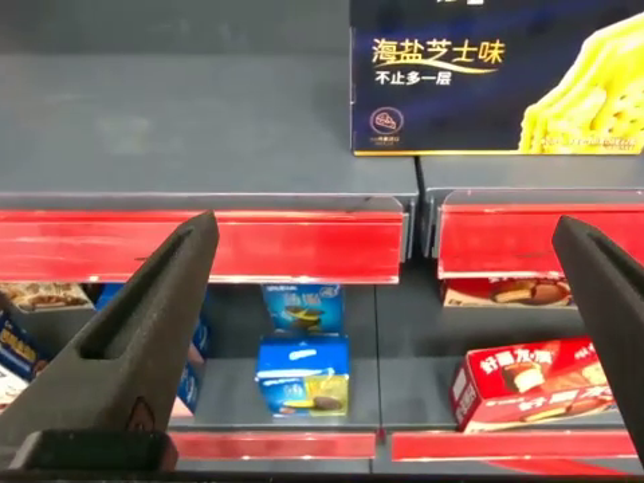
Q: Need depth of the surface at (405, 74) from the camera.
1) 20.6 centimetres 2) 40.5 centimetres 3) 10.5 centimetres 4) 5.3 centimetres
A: 1) 20.6 centimetres
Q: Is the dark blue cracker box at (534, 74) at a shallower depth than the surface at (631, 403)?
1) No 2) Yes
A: 1) No
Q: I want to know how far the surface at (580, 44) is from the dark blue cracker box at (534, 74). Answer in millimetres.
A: 22 millimetres
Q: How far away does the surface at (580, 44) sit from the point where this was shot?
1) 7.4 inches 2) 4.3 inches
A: 1) 7.4 inches
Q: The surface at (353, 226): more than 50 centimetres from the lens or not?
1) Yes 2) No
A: 2) No
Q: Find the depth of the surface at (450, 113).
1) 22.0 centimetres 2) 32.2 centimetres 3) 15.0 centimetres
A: 1) 22.0 centimetres
